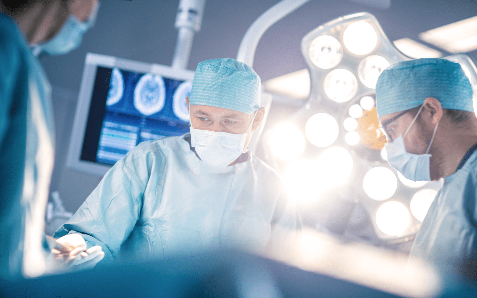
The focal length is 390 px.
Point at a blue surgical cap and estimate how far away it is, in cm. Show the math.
Position in the image: (422, 86)
Edge pixels: (376, 88), (469, 83)
Size in the image = √((469 - 376)² + (88 - 83)²) = 93 px
Physical size ≈ 22.7 cm
Depth = focal length · physical size / size in the image = 390 · 22.7 / 93 = 95.2 cm
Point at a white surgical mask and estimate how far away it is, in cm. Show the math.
Position in the image: (409, 160)
Edge pixels: (401, 135), (418, 181)
Size in the image = √((418 - 401)² + (181 - 135)²) = 49 px
Physical size ≈ 12.2 cm
Depth = focal length · physical size / size in the image = 390 · 12.2 / 49 = 97.1 cm
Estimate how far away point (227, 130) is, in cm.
96.9
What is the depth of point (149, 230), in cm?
91.5
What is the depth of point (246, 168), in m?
1.014
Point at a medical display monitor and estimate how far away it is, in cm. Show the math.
Position in the image: (125, 110)
Edge pixels: (68, 150), (187, 70)
Size in the image = √((187 - 68)² + (150 - 70)²) = 143 px
Physical size ≈ 49.3 cm
Depth = focal length · physical size / size in the image = 390 · 49.3 / 143 = 134.5 cm
